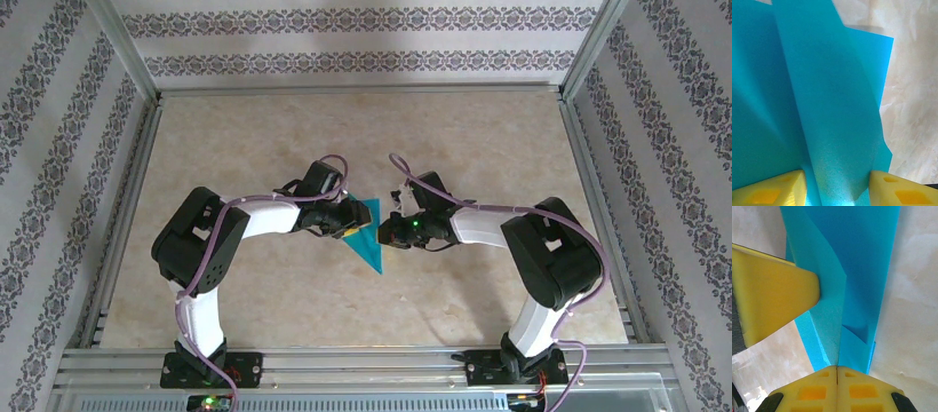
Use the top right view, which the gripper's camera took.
Operator: Which ways, and how much each, should the gripper shift so its fingertips land on the paper @ (829,92)? I need it in centimetres. Digits only. Positive means right and down and forward.
Robot: -0.3, -4.6, 0.4
